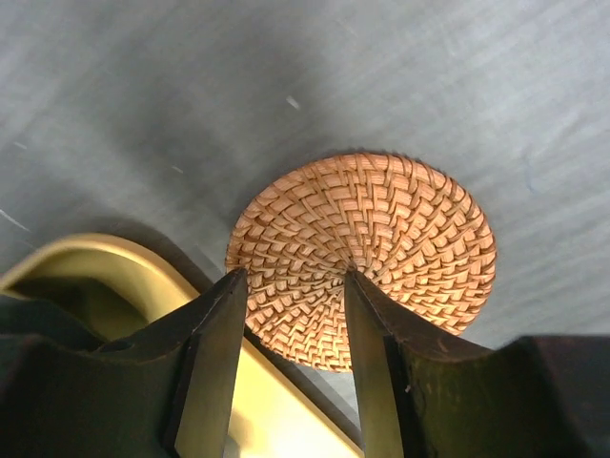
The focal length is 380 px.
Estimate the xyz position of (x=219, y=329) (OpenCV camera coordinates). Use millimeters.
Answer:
(-21, 26, 100)

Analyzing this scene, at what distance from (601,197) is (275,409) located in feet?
0.56

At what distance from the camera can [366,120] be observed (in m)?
0.12

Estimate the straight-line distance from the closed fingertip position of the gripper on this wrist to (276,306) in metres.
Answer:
0.02

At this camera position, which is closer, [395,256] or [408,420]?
[408,420]

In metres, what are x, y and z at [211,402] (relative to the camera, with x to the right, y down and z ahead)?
(-0.022, 0.042, 0.092)

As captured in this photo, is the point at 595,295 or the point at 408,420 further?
the point at 595,295

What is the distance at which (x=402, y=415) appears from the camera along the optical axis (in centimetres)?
6.5

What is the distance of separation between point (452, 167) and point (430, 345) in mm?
73

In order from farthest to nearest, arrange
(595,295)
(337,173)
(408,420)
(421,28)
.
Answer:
1. (595,295)
2. (337,173)
3. (421,28)
4. (408,420)

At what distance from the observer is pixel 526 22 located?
102 millimetres

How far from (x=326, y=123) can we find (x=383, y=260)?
0.06 meters

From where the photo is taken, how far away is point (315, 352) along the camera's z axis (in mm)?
167

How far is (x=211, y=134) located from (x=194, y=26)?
0.03 metres

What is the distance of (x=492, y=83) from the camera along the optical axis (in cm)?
11.1

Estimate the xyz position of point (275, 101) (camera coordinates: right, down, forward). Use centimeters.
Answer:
(-0.7, -4.1, 11.5)

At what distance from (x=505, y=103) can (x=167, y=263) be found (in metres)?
0.13

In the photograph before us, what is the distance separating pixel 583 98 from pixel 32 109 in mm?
172

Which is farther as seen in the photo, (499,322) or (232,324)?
(499,322)

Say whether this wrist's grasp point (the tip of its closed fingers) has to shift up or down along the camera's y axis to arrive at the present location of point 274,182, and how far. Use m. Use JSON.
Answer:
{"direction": "up", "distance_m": 0.035}

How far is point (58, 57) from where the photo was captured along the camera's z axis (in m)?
0.11

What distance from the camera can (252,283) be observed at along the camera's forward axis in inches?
6.03

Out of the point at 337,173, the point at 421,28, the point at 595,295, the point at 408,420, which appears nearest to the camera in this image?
the point at 408,420

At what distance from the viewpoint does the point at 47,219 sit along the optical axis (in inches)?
5.49

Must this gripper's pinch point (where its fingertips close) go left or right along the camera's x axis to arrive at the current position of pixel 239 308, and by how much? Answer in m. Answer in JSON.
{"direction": "left", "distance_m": 0.019}

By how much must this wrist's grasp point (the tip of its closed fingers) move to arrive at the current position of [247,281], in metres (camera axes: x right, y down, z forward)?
(-0.019, 0.001, 0.002)

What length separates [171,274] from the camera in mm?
144
